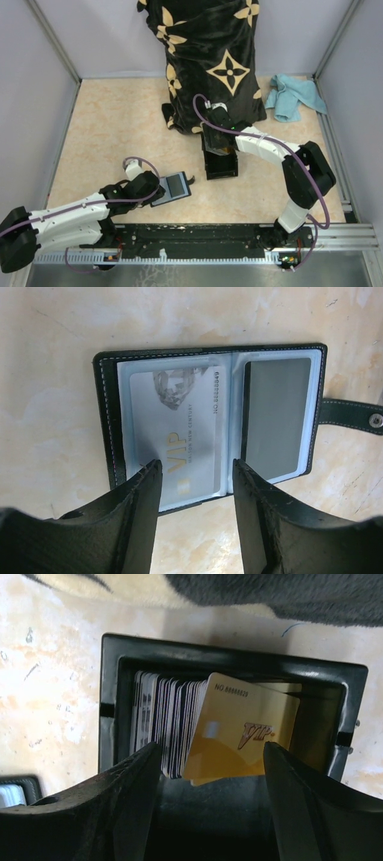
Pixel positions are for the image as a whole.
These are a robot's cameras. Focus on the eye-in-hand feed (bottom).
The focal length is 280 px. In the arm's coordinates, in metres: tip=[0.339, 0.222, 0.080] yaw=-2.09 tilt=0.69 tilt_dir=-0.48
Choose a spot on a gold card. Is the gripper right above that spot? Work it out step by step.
Gold card: at (244, 731)
Where the gripper would land: (213, 746)
Gap right in the picture: about 0.018 m
Gap up in the picture: about 0.005 m
Picture right, in the arm's axes = (cos(yaw), sin(yaw)) = (cos(-2.09), sin(-2.09)) = (-0.496, -0.868)
Picture up, in the arm's axes = (-sin(yaw), cos(yaw)) = (0.868, -0.496)
Move = gap right * picture right + gap up * picture up = 0.018 * (-0.496, -0.868) + 0.005 * (0.868, -0.496) = (-0.005, -0.018) m
Goal = tip + move = (0.339, 0.222) + (-0.005, -0.018) = (0.334, 0.204) m
Distance to move = sqrt((-0.005)^2 + (-0.018)^2) = 0.019 m
Lined up (within 0.02 m)? 0.019 < 0.02, so yes
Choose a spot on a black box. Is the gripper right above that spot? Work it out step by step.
Black box: at (231, 660)
Where the gripper would land: (213, 746)
Gap right in the picture: about 0.009 m
Gap up in the picture: about 0.044 m
Picture right, in the arm's axes = (cos(yaw), sin(yaw)) = (cos(-2.09), sin(-2.09)) = (-0.496, -0.868)
Picture up, in the arm's axes = (-sin(yaw), cos(yaw)) = (0.868, -0.496)
Move = gap right * picture right + gap up * picture up = 0.009 * (-0.496, -0.868) + 0.044 * (0.868, -0.496) = (0.034, -0.030) m
Goal = tip + move = (0.339, 0.222) + (0.034, -0.030) = (0.373, 0.192) m
Distance to move = sqrt(0.034^2 + (-0.030)^2) = 0.045 m
Lined up (within 0.02 m)? 0.045 >= 0.02, so no
